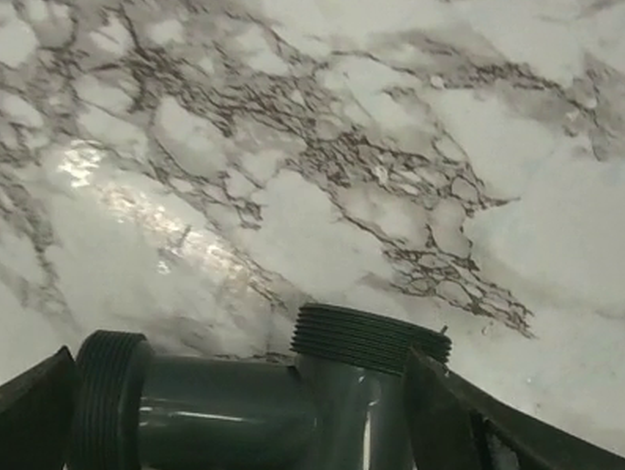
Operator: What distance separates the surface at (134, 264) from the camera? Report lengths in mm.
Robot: 257 mm, roughly.
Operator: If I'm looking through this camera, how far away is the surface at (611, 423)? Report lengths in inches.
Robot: Roughly 10.2 in.
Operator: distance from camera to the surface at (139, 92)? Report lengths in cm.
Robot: It's about 26.9 cm away.
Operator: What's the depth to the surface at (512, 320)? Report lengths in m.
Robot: Depth: 0.263 m.
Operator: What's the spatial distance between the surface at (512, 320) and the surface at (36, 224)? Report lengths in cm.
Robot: I'd say 20.5 cm.
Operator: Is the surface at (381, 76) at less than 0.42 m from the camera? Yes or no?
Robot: Yes.
